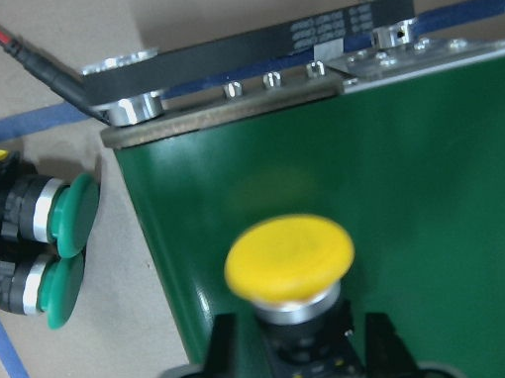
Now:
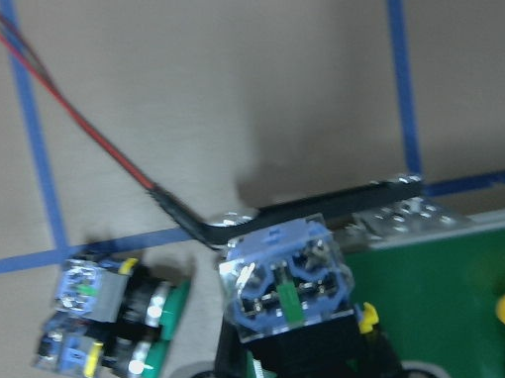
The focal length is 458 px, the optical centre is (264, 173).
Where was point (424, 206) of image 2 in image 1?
[417, 37]
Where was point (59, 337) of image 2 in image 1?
out of view
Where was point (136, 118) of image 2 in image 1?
out of view
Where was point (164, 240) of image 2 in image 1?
[49, 123]
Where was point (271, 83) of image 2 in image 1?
out of view
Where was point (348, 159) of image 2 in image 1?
out of view
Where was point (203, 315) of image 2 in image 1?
[121, 220]
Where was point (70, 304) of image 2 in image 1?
out of view
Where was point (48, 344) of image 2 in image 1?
out of view
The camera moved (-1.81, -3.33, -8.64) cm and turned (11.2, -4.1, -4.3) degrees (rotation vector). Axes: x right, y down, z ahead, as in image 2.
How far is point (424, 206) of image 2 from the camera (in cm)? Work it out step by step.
Match in image 1: (417, 37)
Lens distortion: small
Corrected for the turn = (417, 37) rotated by (-11.2, 4.1, 4.3) degrees = (455, 141)
Parallax in y = 141 − 206 = -65 px
Pixels from centre = 141 − 173 = -32 px
Depth = (focal length × move down − pixels from centre × move ahead) / parallax = (458 × (-3.33) − (-32) × (-8.64)) / (-65) = (-1525.14 − 276.48) / (-65) = -1801.62 / (-65) = 27.7 cm
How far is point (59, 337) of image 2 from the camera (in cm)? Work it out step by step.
Match in image 1: out of view, so can't triangulate
Depth by eye ≈ 28.5 cm
